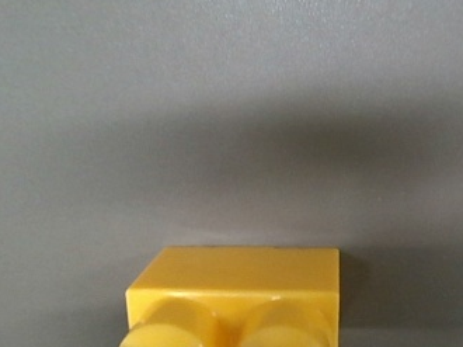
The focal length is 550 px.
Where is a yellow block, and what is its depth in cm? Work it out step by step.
Pixel: (244, 316)
Edges: (131, 328), (337, 332)
Apparent size = sqrt((337 - 131)^2 + (332 - 328)^2) = 206 px
Actual size ≈ 5.7 cm
Distance from the camera = focal length * actual size / apparent size = 550 * 5.7 / 206 = 15.2 cm
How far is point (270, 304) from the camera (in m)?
0.155
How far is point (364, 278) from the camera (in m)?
0.191
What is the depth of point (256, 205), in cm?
18.7
